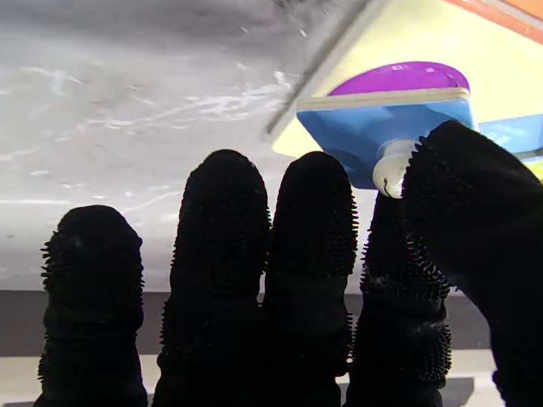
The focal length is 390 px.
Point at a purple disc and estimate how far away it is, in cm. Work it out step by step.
Position in the image: (413, 74)
Endpoints: (348, 79), (462, 74)
Span in pixels = sqrt((462 - 348)**2 + (79 - 74)**2) = 114 px
Physical span ~ 3.3 cm
Depth = focal length * physical span / span in pixels = 390 * 3.3 / 114 = 11.3 cm
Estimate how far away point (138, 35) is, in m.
0.097
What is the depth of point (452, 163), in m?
0.073
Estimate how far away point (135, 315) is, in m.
0.103
